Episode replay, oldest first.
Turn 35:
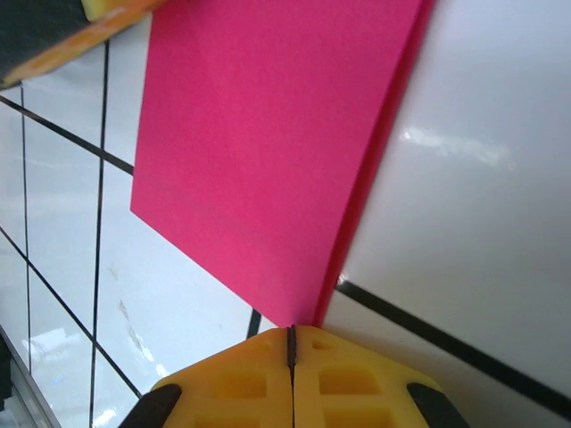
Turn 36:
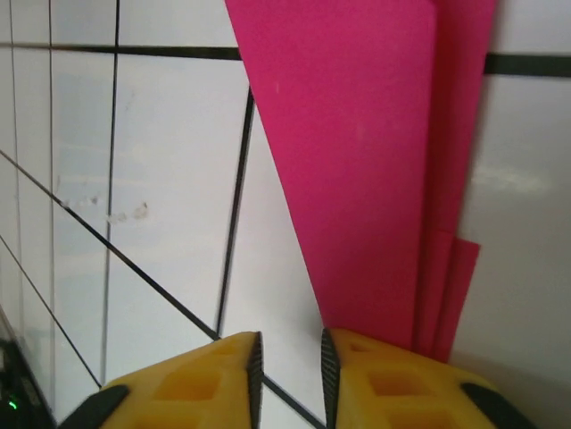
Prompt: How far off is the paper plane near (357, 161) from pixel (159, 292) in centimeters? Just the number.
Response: 11.8

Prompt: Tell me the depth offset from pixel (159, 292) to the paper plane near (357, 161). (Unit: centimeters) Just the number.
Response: -7.9

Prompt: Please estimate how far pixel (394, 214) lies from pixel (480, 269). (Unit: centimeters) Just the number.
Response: 2.0

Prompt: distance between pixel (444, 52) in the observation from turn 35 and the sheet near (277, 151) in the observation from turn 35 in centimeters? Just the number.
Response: 4.3

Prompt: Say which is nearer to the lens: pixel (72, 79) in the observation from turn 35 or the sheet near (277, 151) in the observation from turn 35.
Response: sheet near (277, 151) in the observation from turn 35

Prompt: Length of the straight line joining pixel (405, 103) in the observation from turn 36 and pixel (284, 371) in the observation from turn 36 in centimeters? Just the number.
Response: 8.5

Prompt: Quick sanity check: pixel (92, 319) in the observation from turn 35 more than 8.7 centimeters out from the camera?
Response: yes

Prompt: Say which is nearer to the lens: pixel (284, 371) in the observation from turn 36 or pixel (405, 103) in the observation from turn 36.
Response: pixel (405, 103) in the observation from turn 36

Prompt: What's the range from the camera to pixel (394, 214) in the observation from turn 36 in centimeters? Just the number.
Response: 7.7

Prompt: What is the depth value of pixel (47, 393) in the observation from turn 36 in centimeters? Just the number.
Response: 32.3

